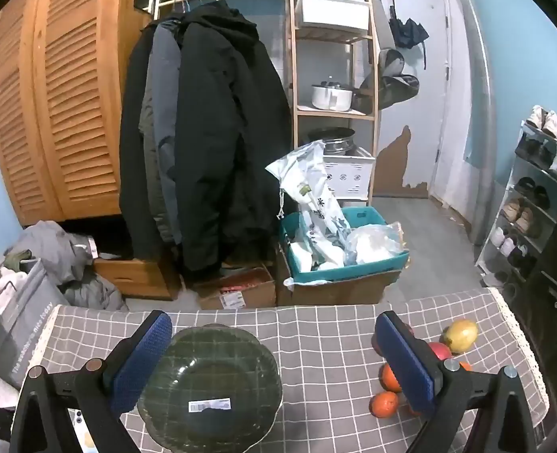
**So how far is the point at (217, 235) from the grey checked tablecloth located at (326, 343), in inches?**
16.4 inches.

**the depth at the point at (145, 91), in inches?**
19.7 inches.

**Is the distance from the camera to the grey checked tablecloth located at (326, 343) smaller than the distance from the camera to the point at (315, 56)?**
Yep.

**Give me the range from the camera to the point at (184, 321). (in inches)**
17.3 inches.

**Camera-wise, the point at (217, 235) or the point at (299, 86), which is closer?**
The point at (217, 235).

